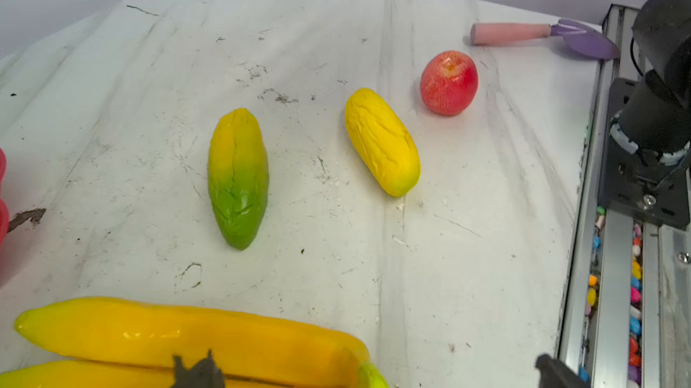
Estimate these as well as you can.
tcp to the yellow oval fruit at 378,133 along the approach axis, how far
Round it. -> The approach-axis offset between the TCP and the yellow oval fruit at 378,133 is 9 inches.
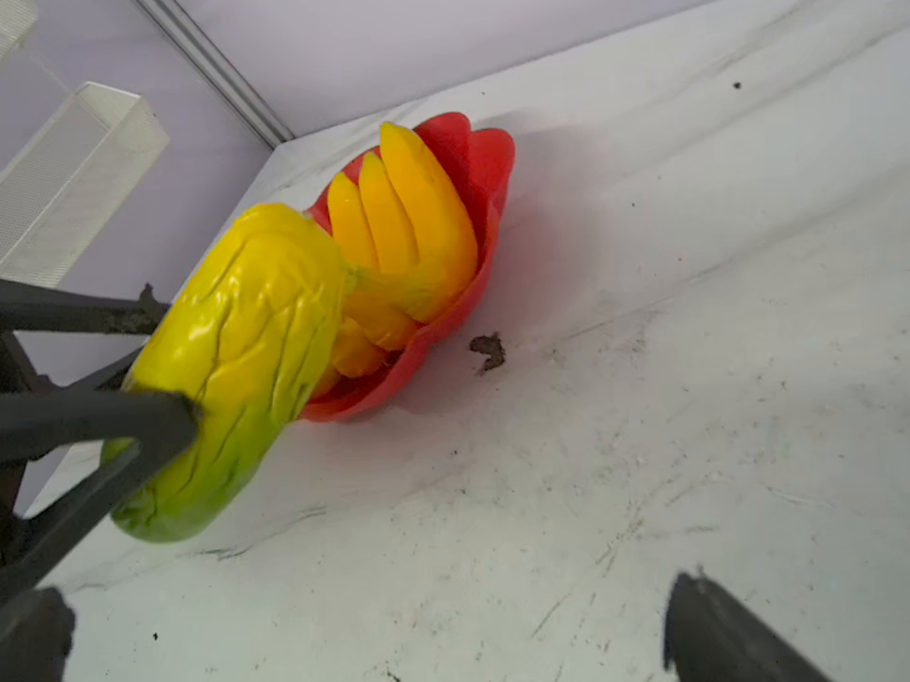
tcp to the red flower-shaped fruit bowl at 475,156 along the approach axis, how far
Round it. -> The approach-axis offset between the TCP and the red flower-shaped fruit bowl is 14 inches.
